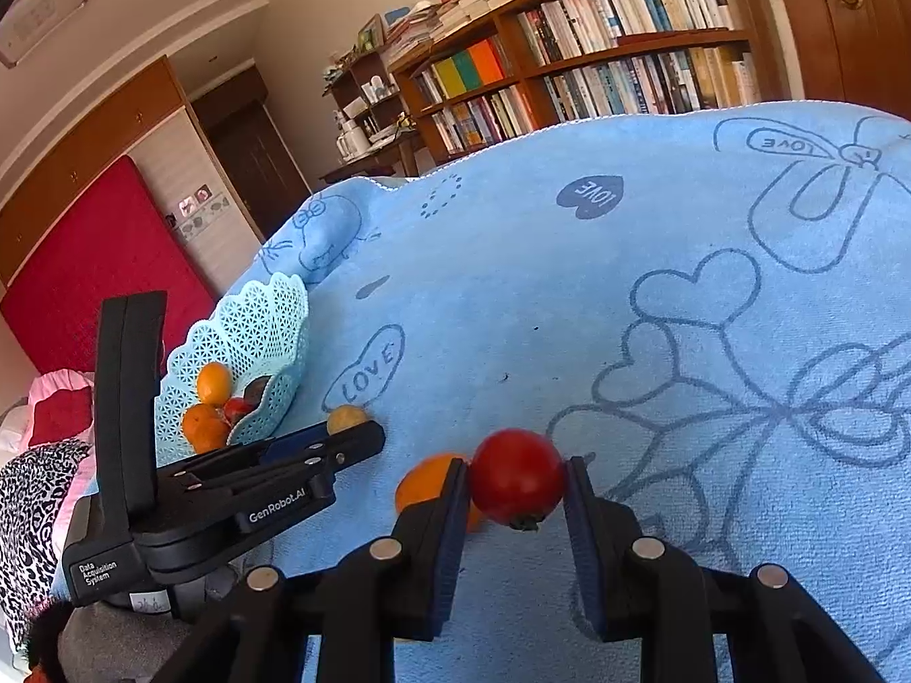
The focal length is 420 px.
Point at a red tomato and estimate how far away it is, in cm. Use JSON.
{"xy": [518, 471], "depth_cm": 11.1}
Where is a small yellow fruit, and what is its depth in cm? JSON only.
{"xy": [346, 417], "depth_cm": 22.3}
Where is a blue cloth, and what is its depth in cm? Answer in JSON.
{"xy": [791, 343], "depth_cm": 16.4}
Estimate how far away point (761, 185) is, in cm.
25.3
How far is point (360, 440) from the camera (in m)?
0.203
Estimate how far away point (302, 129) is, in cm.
356.3
